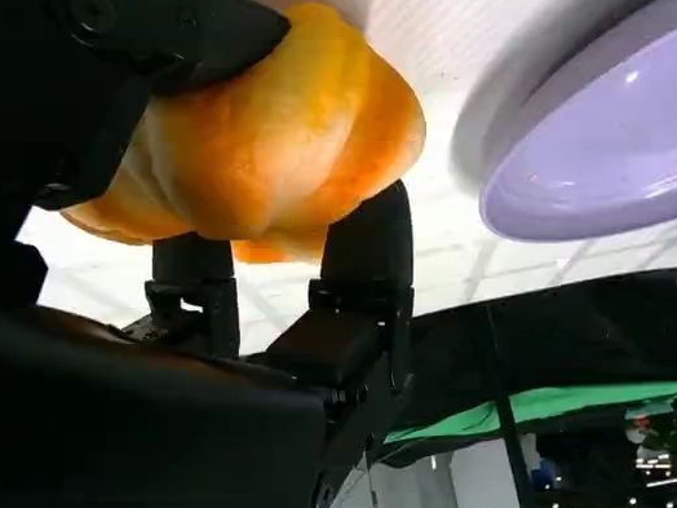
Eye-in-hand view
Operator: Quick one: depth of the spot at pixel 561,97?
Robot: 16.6 cm
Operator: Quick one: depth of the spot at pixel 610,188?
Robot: 27.9 cm
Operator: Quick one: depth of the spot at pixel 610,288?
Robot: 81.8 cm
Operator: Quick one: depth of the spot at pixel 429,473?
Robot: 150.7 cm
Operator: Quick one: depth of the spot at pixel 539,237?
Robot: 27.1 cm
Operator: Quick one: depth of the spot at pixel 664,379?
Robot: 77.6 cm
